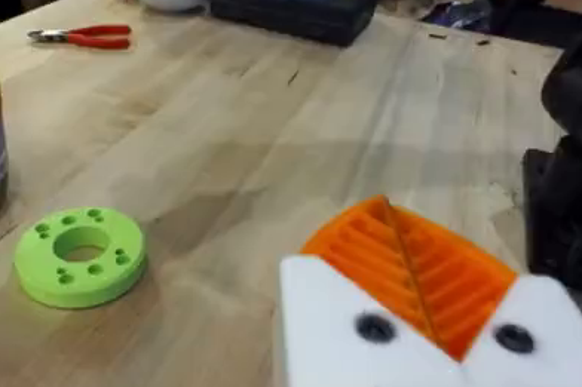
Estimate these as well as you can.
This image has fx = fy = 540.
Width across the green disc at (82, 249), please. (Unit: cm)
around 8.6 cm
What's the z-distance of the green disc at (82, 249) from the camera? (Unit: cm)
around 40.0 cm
